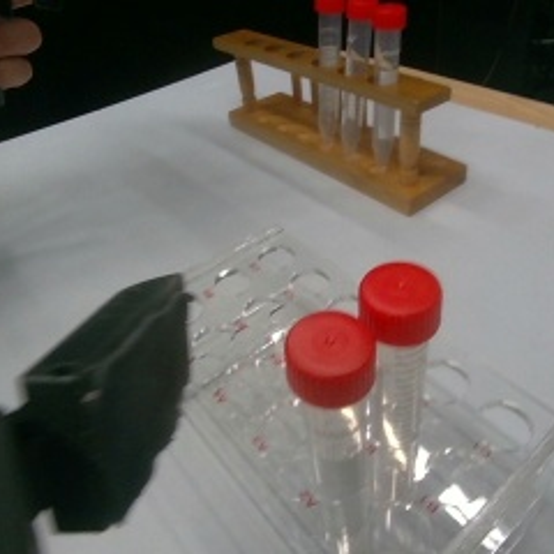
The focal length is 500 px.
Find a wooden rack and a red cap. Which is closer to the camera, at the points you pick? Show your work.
Wooden rack: pixel (423, 174), depth ≈ 38.1 cm
Red cap: pixel (398, 287), depth ≈ 12.5 cm
Depths: 12.5 < 38.1
Answer: red cap
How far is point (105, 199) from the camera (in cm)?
41.6
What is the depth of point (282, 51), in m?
0.41
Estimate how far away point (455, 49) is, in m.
1.60
